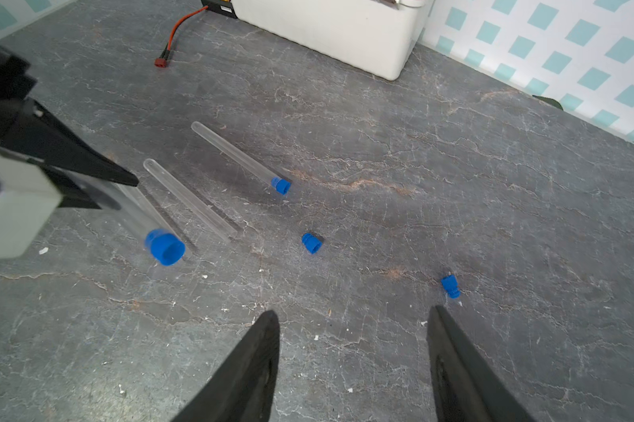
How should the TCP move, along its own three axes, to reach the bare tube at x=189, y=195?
Left by 0.196 m, down by 0.073 m, forward by 0.217 m

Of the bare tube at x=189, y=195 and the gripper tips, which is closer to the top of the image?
The bare tube at x=189, y=195

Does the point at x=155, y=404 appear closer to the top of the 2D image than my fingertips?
No

